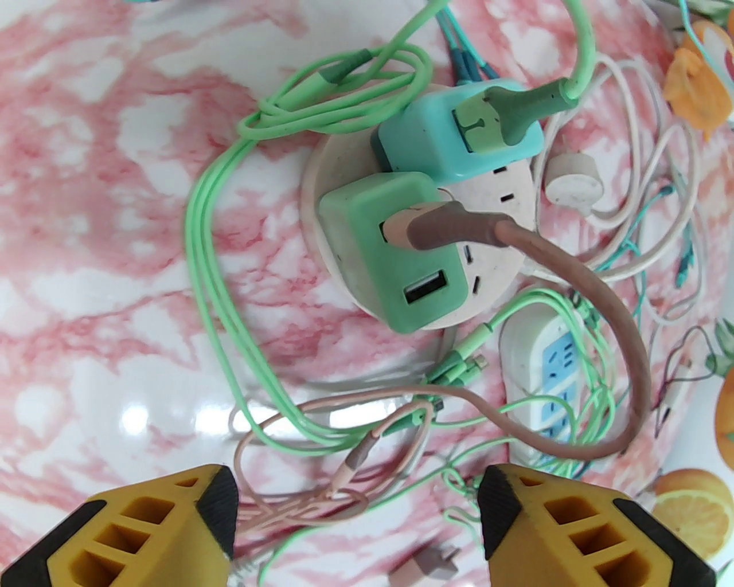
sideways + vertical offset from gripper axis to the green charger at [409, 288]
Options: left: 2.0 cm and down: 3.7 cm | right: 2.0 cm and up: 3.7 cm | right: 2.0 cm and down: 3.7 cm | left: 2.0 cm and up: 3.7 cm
right: 2.0 cm and up: 3.7 cm
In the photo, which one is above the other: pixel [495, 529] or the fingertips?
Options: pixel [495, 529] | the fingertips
the fingertips
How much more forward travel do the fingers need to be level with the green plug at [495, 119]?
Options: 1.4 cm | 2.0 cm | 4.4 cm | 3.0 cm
3.0 cm
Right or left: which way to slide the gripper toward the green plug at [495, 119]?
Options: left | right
right
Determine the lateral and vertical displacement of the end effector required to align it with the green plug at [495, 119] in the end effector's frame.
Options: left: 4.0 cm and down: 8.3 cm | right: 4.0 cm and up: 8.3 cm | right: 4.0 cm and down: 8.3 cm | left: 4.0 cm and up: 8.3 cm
right: 4.0 cm and up: 8.3 cm
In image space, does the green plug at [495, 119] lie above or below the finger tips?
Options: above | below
above
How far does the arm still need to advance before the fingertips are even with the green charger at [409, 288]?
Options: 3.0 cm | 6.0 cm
3.0 cm
